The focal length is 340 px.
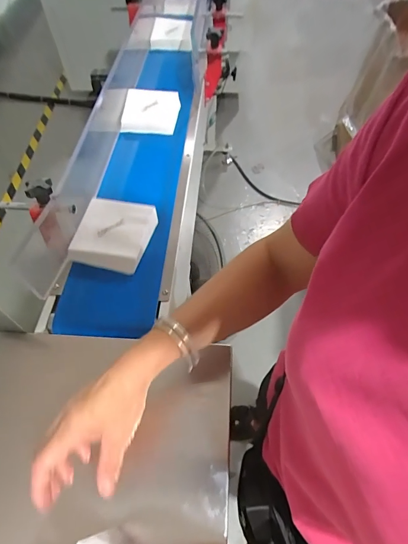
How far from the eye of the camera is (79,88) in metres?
2.177

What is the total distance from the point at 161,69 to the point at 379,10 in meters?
1.305

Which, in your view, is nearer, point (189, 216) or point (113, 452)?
point (113, 452)

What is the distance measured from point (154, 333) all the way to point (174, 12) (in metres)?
1.116

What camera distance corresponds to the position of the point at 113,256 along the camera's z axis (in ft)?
1.809

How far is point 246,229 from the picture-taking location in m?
1.691

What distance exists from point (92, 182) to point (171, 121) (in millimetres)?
247

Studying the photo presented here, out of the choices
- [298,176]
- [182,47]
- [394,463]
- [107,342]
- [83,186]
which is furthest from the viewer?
[298,176]

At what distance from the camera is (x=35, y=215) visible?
0.569 meters

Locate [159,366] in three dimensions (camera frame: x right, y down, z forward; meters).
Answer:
(-0.046, 0.098, 0.347)

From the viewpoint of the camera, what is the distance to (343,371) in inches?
8.26

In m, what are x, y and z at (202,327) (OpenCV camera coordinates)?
(-0.002, 0.060, 0.364)

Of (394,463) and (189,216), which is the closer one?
(394,463)

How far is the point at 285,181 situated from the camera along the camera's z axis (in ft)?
6.752

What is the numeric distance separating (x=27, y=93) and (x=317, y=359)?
8.593 feet

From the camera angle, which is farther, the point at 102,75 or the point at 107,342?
the point at 102,75

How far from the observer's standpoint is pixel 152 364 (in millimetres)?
344

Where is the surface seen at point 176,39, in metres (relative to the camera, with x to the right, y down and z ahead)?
(-0.078, -0.665, 0.995)

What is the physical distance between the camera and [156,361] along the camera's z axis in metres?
0.346

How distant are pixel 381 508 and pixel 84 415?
0.242 m

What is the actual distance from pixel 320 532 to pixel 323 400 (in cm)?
18.6

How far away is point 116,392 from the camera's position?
0.323m

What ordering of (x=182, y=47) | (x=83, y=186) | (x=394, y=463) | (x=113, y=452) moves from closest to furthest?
(x=394, y=463)
(x=113, y=452)
(x=83, y=186)
(x=182, y=47)
